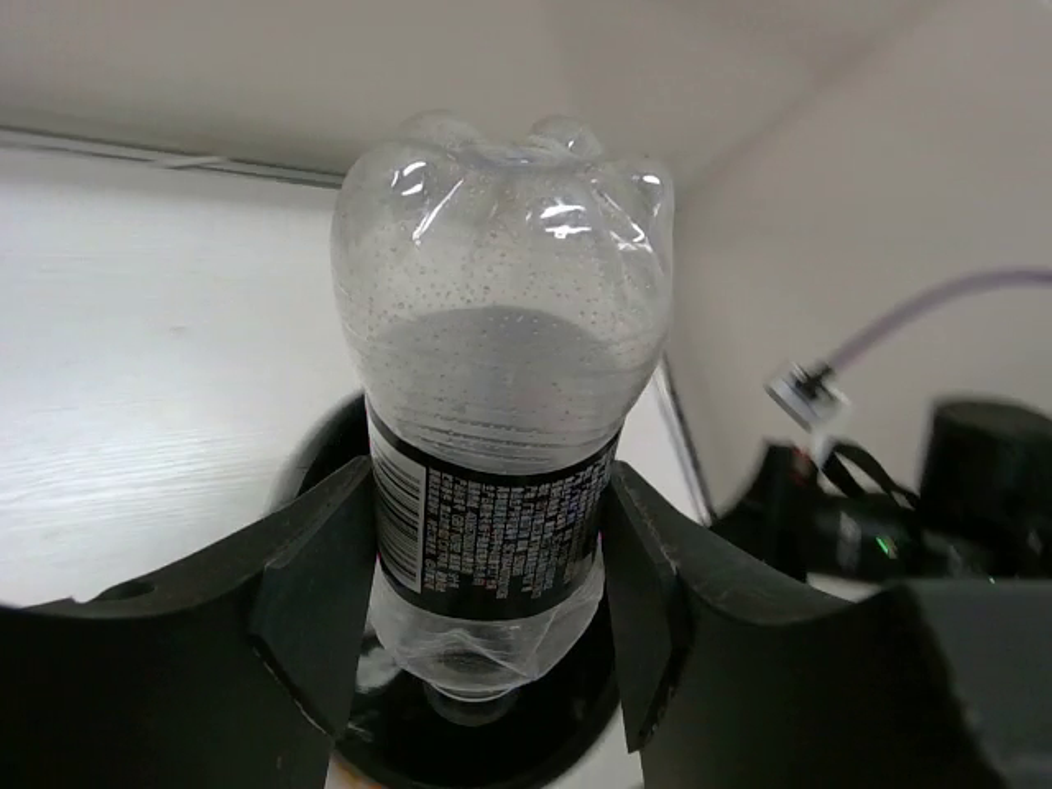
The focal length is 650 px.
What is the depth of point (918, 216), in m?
0.722
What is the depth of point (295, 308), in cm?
63.1
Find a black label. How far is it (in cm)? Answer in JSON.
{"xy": [477, 543], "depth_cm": 12.2}
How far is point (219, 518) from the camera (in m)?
0.534
